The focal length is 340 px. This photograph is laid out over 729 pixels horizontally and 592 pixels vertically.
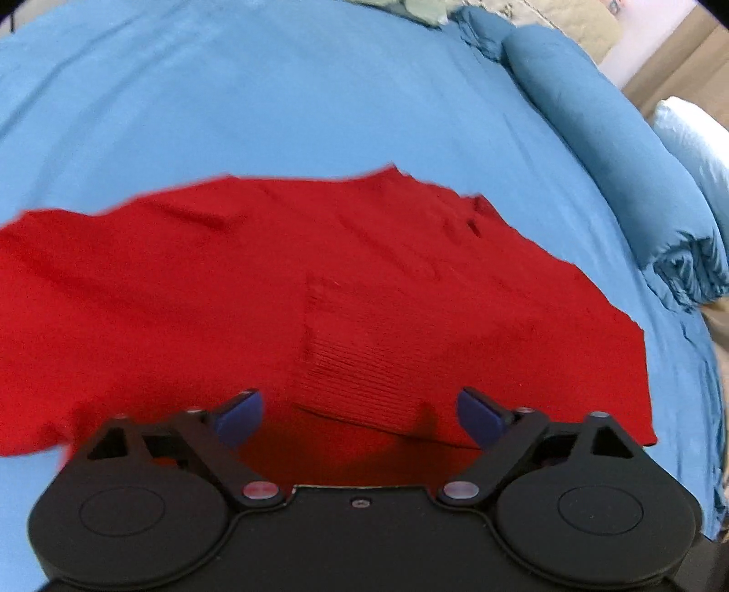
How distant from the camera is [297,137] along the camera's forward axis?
249 millimetres

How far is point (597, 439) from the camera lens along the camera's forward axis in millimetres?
78

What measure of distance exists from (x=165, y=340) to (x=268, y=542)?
12.2 centimetres

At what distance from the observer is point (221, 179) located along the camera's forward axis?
0.20 meters

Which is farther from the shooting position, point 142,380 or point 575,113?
point 575,113

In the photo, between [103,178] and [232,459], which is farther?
[103,178]

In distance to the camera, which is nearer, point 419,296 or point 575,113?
point 419,296

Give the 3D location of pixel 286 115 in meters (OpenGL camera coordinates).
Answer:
(-0.068, 0.181, -0.257)

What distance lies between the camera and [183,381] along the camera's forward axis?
0.440 ft

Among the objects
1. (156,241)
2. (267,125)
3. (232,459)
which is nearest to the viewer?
(232,459)

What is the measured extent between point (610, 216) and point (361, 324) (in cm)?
54.3

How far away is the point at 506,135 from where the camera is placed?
0.44 m

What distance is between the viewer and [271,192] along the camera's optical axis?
207 millimetres

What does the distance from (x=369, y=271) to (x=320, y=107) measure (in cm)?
19.9

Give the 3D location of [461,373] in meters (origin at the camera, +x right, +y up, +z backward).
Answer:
(0.059, -0.033, -0.195)

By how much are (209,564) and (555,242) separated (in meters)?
0.41

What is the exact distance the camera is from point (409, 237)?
0.769 feet

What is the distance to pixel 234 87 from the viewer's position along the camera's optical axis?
0.25m

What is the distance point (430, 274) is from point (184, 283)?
15.2 centimetres

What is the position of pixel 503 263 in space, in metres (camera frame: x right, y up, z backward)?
(0.118, 0.046, -0.263)

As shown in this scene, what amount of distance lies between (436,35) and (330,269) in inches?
34.89

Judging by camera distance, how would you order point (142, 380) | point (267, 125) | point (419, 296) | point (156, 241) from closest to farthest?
point (142, 380) < point (156, 241) < point (419, 296) < point (267, 125)

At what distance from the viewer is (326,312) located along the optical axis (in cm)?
17.9
